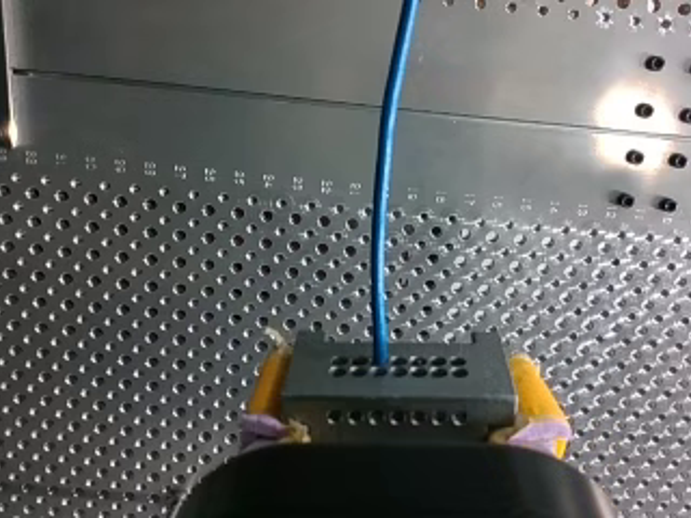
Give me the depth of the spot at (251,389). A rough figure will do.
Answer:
0.50 m.
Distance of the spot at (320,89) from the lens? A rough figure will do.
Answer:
0.43 m.
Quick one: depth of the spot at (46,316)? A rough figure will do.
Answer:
0.49 m.
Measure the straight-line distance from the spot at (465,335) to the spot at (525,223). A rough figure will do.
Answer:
0.09 m.
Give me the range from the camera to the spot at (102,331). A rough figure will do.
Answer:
0.49 m.
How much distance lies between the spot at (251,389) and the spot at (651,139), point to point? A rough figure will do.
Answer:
0.34 m.
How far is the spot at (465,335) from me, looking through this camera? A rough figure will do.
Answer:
0.48 m.
